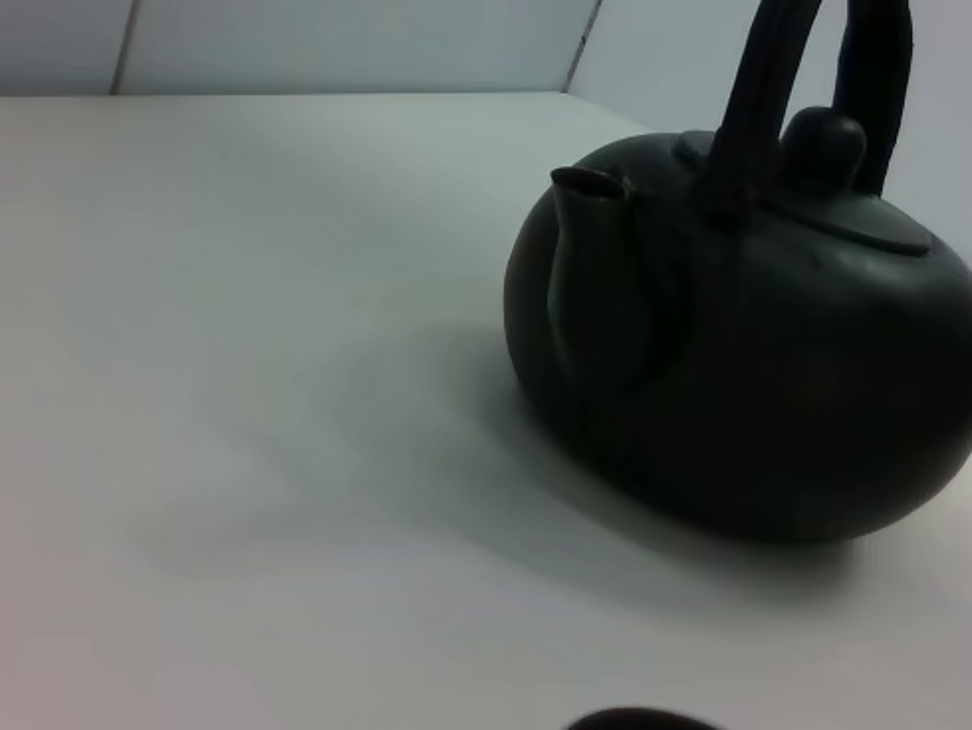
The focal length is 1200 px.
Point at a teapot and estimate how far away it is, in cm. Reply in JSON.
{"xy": [756, 352], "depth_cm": 28.9}
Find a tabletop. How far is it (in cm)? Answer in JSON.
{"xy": [72, 435], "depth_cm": 27.4}
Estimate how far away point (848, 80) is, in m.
0.354
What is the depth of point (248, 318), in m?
0.356
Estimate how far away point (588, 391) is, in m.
0.308
